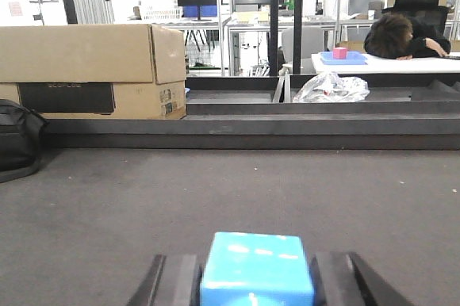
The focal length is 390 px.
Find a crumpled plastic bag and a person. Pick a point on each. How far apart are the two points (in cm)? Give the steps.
Crumpled plastic bag: pixel (329, 87), depth ≈ 154.6 cm
Person: pixel (400, 34), depth ≈ 199.7 cm
Gap across the image ≈ 57.5 cm
Depth gap = 199.7 - 154.6 = 45.1 cm
Total distance = √(gap across the image² + depth gap²) = √(57.5² + 45.1²) = 73.1 cm
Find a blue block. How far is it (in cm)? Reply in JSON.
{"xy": [254, 276], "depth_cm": 9.8}
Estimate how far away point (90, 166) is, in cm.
89.8
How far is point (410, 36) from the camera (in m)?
2.009
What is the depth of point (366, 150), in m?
0.927
